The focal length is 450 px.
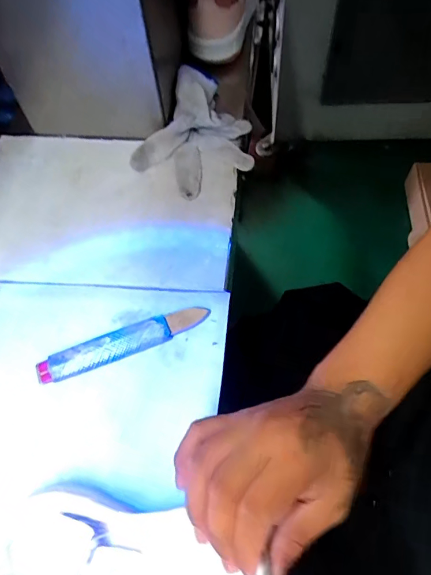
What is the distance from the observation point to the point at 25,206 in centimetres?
49.9

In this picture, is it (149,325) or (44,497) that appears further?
(149,325)

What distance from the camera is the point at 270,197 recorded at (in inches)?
53.05

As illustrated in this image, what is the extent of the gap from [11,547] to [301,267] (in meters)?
1.159

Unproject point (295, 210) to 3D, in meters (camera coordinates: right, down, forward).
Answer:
(0.240, -0.232, 1.352)

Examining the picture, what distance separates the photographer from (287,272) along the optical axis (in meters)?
1.373

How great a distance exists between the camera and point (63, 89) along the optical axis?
1.658 feet

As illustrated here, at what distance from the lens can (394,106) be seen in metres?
1.180

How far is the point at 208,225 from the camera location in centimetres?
47.8

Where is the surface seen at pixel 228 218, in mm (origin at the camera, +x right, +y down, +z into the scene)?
(14, -75, 485)

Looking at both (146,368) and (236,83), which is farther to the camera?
(236,83)

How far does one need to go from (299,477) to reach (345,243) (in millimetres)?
1144

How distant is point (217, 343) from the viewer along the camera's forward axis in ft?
1.389

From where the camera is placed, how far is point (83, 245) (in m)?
0.475

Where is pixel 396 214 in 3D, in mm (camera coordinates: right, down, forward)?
(515, -208, 1279)

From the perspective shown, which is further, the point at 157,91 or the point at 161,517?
the point at 157,91

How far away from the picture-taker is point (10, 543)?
32.7cm

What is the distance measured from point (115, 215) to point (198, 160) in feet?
0.370

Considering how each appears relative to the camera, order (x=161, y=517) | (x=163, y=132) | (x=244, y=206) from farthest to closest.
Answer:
(x=244, y=206) → (x=163, y=132) → (x=161, y=517)

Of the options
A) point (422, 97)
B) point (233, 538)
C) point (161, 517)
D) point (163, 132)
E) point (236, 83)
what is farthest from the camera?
point (422, 97)

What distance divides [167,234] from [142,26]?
19.5 cm

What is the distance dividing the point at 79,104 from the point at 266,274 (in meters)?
0.925

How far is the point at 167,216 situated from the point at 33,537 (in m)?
0.316
